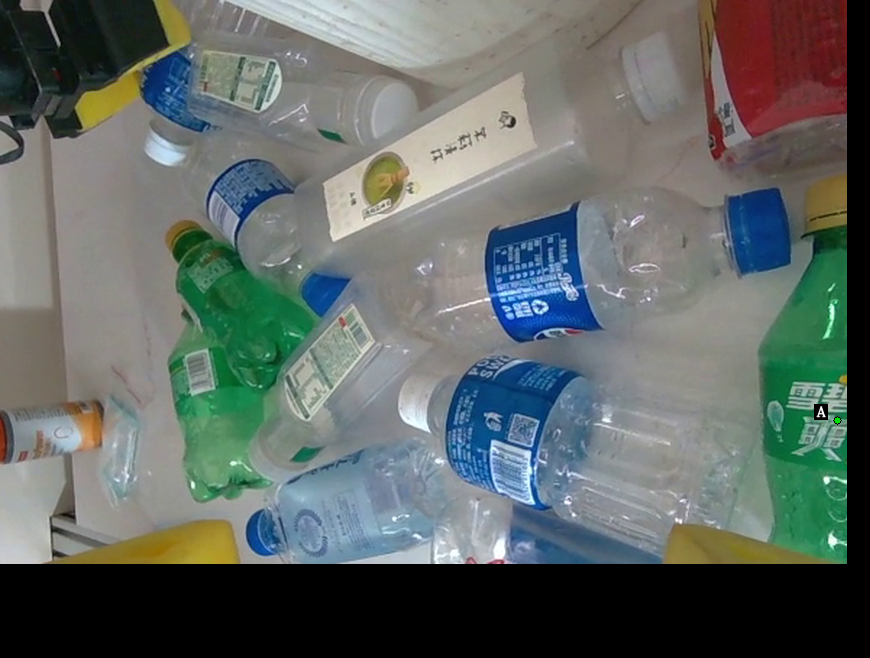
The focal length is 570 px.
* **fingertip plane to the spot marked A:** 7.4 centimetres
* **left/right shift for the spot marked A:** 11.6 centimetres to the right
